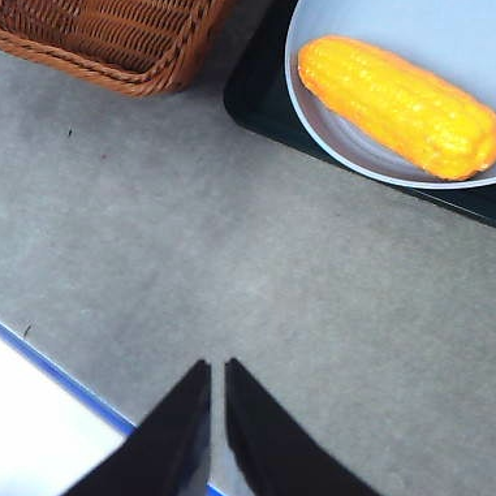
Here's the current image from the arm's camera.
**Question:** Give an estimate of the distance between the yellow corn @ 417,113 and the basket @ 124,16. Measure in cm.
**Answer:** Close to 26.1cm.

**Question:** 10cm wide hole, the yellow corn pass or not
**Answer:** Yes.

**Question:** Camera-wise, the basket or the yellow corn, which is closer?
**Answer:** The yellow corn, by the look of it.

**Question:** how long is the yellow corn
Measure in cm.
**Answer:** About 12.9cm.

